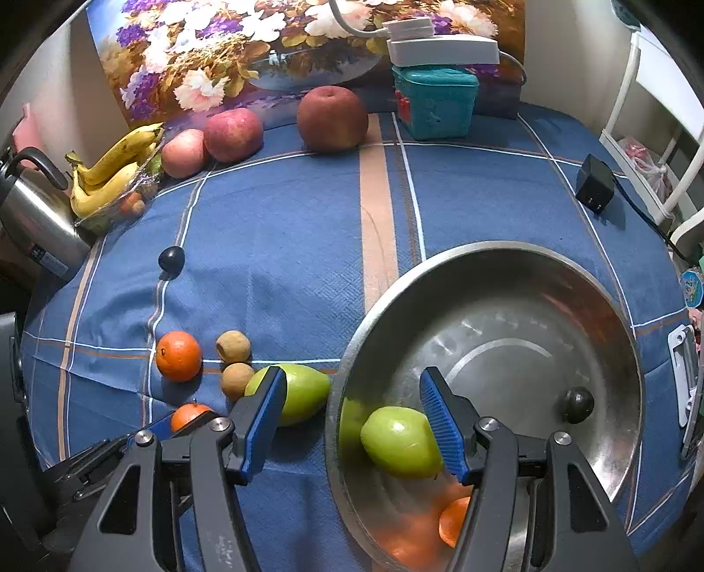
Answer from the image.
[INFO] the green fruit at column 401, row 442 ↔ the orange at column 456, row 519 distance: 6 centimeters
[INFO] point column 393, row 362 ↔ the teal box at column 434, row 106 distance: 25 centimeters
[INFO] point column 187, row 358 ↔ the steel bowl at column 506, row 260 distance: 24 centimeters
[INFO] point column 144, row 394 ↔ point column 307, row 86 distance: 39 centimeters
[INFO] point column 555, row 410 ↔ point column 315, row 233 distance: 23 centimeters
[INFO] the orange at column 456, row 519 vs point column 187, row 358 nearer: The orange at column 456, row 519
